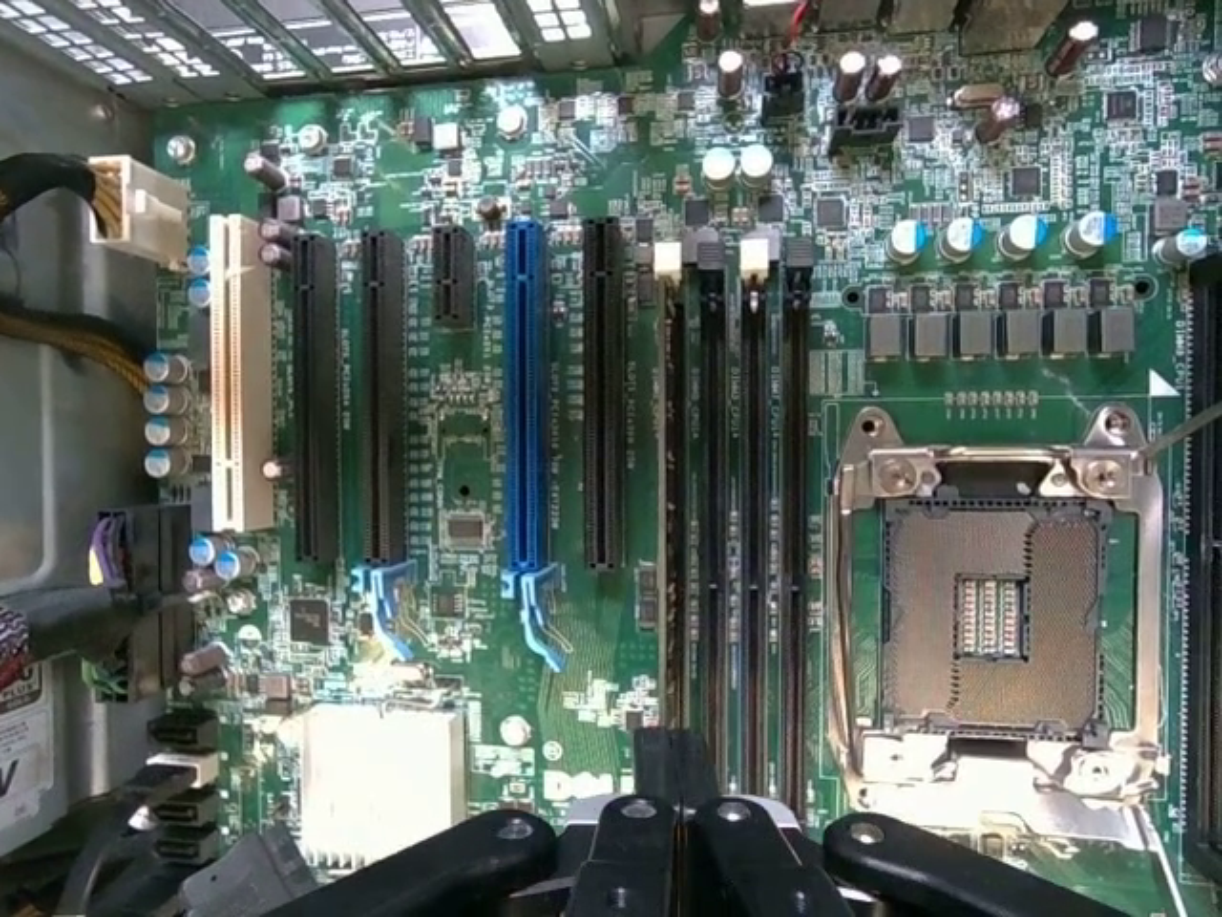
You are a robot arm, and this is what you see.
**What displacement of the empty processor socket at (993, 612), in camera-frame left/right, up/down and forward/back, would make it coincide with the motherboard at (478, 478)?
a) right by 131 millimetres, up by 33 millimetres and forward by 23 millimetres
b) right by 131 millimetres, down by 33 millimetres and forward by 23 millimetres
c) left by 131 millimetres, up by 33 millimetres and forward by 23 millimetres
d) left by 131 millimetres, down by 33 millimetres and forward by 23 millimetres**
c) left by 131 millimetres, up by 33 millimetres and forward by 23 millimetres

**Does the empty processor socket measure over 70 millimetres across?
a) No
b) Yes**
a) No

